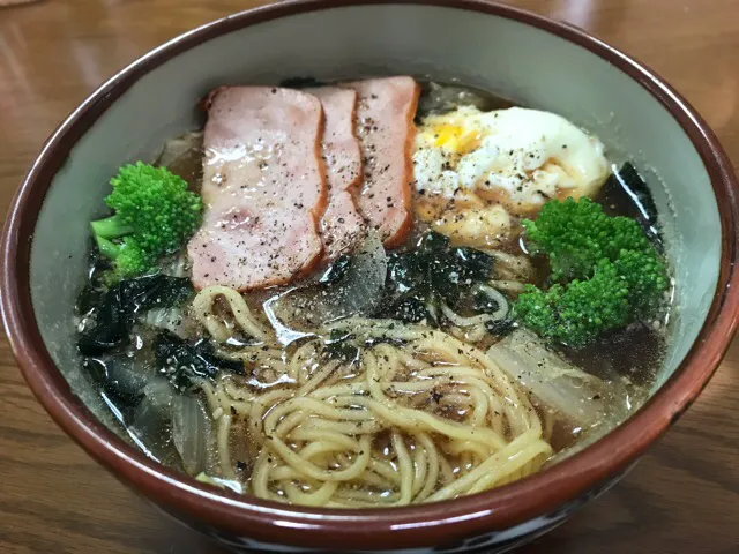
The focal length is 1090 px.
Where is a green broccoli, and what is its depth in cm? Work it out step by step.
Pixel: (590, 272)
Endpoints: (544, 337), (628, 218)
Size in the image = sqrt((628 - 544)^2 + (337 - 218)^2) = 146 px
Actual size ≈ 3.9 cm
Distance from the camera = focal length * actual size / size in the image = 1090 * 3.9 / 146 = 29.1 cm
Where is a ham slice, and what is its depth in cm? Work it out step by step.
Pixel: (260, 188)
Endpoints: (246, 290), (271, 89)
Size in the image = sqrt((271 - 246)^2 + (290 - 89)^2) = 203 px
Actual size ≈ 6.1 cm
Distance from the camera = focal length * actual size / size in the image = 1090 * 6.1 / 203 = 32.8 cm
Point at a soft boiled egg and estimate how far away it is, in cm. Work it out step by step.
Pixel: (499, 169)
Endpoints: (416, 185), (603, 150)
Size in the image = sqrt((603 - 416)^2 + (185 - 150)^2) = 190 px
Actual size ≈ 5.7 cm
Distance from the camera = focal length * actual size / size in the image = 1090 * 5.7 / 190 = 32.7 cm
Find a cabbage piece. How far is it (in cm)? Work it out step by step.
Pixel: (559, 381)
Endpoints: (494, 344), (622, 418)
Size in the image = sqrt((622 - 494)^2 + (418 - 344)^2) = 148 px
Actual size ≈ 3.8 cm
Distance from the camera = focal length * actual size / size in the image = 1090 * 3.8 / 148 = 28.0 cm
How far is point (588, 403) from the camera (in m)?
0.280
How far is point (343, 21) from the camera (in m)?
0.345
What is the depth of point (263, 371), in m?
0.288
